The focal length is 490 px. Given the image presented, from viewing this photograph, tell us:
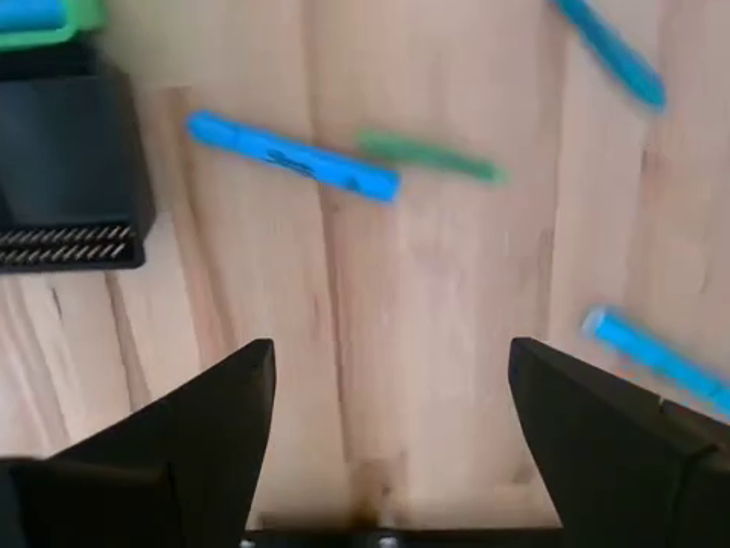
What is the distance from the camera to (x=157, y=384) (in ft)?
1.125

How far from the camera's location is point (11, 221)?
0.300 metres

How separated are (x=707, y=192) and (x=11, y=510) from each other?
0.347 m

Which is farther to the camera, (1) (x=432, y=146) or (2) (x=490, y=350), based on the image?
(2) (x=490, y=350)

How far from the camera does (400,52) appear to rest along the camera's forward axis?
0.266 metres

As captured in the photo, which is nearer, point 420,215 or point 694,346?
point 420,215

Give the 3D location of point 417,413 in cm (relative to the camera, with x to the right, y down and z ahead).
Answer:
(3.7, 9.8, 34.8)

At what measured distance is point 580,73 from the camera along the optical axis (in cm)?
26.9

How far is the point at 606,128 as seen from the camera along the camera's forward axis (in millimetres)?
279

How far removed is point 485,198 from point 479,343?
9.6cm

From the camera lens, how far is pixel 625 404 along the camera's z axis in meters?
0.074

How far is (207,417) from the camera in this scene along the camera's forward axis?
6.8 centimetres

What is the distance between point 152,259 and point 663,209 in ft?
1.030

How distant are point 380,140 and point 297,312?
0.121 m

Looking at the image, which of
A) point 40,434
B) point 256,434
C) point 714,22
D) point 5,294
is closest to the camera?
point 256,434

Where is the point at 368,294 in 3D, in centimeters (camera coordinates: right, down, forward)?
(0.2, 1.3, 31.6)

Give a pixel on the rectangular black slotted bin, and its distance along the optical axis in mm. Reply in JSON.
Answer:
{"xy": [6, 174], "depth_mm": 290}

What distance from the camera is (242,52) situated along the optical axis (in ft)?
0.878
